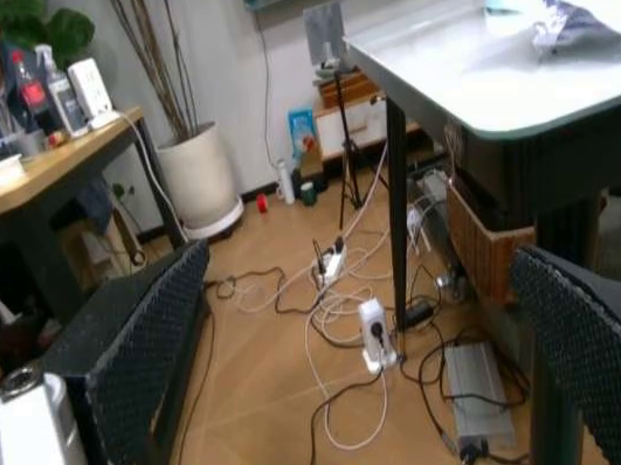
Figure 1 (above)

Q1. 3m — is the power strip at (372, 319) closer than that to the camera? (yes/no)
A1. Yes.

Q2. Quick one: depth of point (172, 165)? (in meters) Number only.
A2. 2.22

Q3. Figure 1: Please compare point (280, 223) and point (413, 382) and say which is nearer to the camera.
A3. point (413, 382)

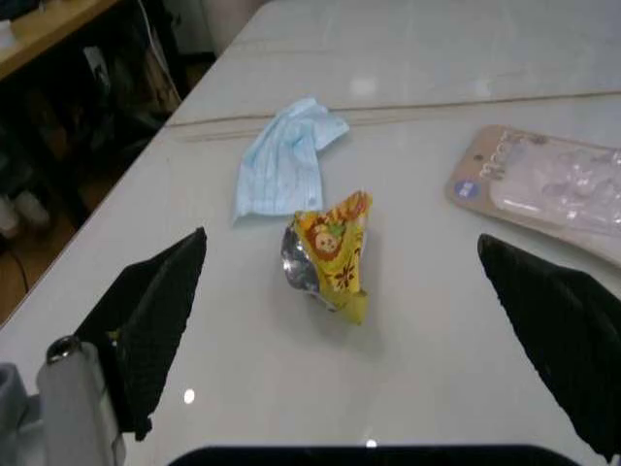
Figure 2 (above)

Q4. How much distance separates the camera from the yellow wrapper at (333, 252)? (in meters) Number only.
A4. 0.24

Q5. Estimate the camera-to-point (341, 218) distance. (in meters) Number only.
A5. 0.26

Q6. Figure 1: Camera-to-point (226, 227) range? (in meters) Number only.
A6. 2.35

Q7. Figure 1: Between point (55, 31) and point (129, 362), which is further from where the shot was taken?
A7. point (55, 31)

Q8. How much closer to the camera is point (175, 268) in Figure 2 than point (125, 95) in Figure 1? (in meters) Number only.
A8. 2.45

